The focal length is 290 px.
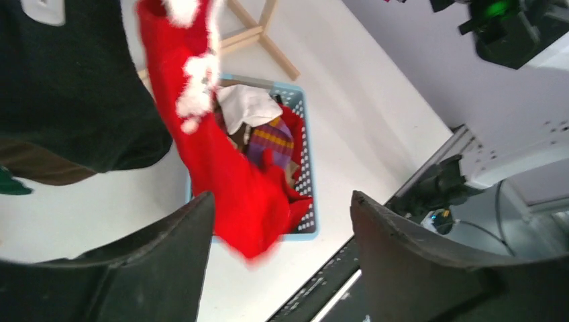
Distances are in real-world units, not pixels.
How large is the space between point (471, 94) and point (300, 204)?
0.627m

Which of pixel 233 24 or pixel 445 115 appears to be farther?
pixel 445 115

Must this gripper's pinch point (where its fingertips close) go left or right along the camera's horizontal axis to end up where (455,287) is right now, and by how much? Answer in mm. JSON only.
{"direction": "right", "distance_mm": 36}

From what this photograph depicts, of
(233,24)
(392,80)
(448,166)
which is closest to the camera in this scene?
(448,166)

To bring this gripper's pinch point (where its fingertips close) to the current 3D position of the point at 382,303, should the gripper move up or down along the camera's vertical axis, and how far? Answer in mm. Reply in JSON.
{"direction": "down", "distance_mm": 33}

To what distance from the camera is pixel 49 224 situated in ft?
1.367

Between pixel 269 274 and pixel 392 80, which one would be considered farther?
pixel 392 80

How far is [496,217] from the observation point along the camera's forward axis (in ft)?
2.454

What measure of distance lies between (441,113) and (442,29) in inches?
9.57

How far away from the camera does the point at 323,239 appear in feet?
1.828

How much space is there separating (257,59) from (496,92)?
0.615 metres

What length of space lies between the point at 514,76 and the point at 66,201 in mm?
960

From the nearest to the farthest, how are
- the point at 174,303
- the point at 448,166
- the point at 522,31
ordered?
the point at 174,303 → the point at 522,31 → the point at 448,166

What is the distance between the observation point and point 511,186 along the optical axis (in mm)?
812

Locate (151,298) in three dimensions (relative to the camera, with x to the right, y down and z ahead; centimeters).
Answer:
(-3.7, 3.8, 7.9)

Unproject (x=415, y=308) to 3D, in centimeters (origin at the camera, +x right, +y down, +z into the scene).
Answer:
(3.5, 3.9, 7.7)

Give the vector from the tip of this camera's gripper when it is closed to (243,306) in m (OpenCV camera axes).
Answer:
(-0.068, 0.217, 0.316)

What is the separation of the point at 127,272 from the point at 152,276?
14 millimetres

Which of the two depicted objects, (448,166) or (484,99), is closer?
(448,166)

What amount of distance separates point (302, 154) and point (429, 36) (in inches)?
21.67

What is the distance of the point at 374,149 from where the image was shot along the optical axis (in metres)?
0.689

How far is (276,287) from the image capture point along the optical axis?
494 millimetres

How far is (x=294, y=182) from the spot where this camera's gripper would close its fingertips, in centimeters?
37.6

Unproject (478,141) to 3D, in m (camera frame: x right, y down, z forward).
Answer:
(0.561, -0.059, 0.832)

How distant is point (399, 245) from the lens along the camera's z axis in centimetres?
8.6

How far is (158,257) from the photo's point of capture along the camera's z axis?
0.083m

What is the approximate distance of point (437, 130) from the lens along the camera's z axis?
2.616ft
